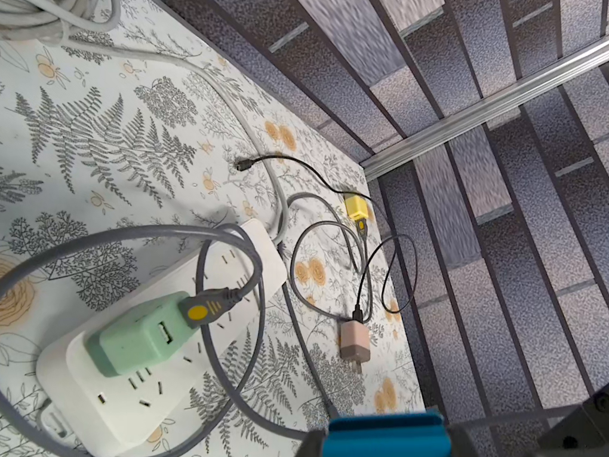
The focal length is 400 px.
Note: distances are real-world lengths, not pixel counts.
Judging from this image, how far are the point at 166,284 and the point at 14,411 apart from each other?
111 mm

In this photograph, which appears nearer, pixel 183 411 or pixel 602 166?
pixel 183 411

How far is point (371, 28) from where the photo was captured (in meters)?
0.61

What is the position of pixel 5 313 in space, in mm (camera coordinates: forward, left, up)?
(263, 162, -44)

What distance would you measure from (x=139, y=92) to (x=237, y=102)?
0.16 meters

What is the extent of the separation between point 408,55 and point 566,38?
321 millimetres

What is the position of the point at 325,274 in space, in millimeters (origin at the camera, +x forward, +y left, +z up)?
(583, -36, -61)

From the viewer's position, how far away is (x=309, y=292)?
53.3cm

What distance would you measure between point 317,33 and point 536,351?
2.077 ft

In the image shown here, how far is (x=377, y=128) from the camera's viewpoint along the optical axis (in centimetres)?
84.3

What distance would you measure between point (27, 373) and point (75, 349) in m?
0.03

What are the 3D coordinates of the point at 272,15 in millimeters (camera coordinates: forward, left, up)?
(571, 39, 277)

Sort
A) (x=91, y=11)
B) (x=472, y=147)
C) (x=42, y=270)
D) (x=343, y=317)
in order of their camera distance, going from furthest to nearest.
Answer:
(x=472, y=147), (x=343, y=317), (x=91, y=11), (x=42, y=270)

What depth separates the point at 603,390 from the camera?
158 millimetres

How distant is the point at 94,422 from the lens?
0.26 meters

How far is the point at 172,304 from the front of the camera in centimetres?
25.7

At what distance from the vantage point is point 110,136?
36.7 centimetres

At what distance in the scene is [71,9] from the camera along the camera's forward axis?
1.130ft

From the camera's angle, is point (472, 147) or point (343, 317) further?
point (472, 147)

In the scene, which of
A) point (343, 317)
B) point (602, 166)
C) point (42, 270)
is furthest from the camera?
point (602, 166)

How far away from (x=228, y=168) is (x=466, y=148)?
0.57 meters

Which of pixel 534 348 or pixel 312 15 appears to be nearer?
pixel 312 15

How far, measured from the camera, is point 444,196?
0.84 metres
